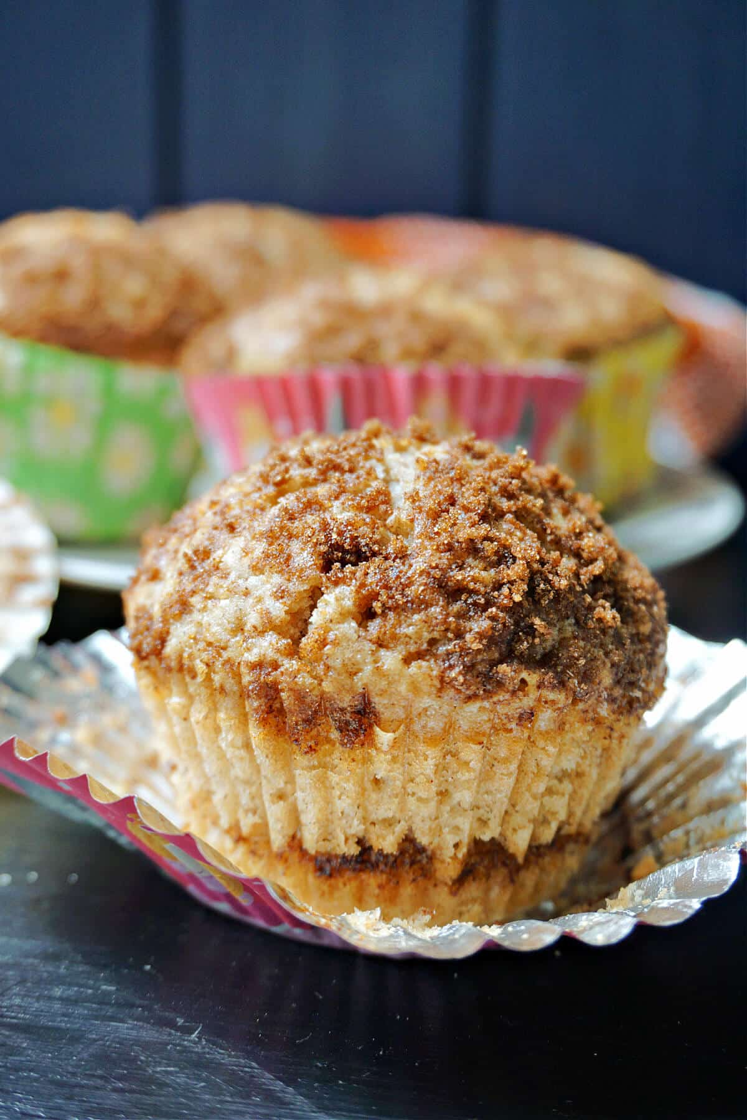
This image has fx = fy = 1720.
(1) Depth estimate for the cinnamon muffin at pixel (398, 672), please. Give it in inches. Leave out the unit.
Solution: 8.7
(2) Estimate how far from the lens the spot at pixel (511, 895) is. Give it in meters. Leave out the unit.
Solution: 0.241
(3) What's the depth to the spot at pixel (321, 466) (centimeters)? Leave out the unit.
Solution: 24.4
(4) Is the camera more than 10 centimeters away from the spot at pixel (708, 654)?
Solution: Yes
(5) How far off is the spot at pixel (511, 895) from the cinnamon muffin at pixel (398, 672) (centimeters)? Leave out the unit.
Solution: 4.1
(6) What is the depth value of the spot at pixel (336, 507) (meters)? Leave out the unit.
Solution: 0.235
